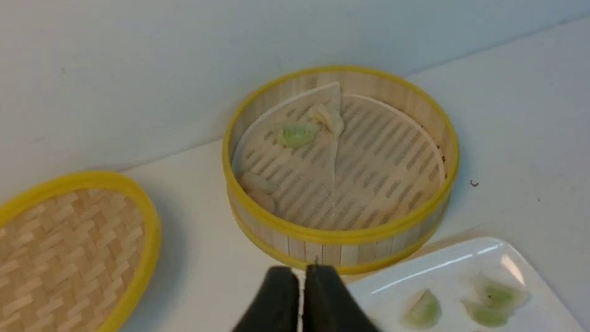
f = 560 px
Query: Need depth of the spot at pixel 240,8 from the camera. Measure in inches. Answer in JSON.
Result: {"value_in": 23.1}
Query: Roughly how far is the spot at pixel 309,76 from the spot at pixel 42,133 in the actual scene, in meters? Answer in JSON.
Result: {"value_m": 0.308}
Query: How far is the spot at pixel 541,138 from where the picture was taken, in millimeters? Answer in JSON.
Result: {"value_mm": 688}
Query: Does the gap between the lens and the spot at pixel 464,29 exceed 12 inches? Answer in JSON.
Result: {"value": true}
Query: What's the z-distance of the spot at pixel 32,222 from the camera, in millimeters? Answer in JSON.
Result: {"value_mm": 620}
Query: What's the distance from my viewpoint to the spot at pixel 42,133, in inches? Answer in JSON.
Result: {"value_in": 23.6}
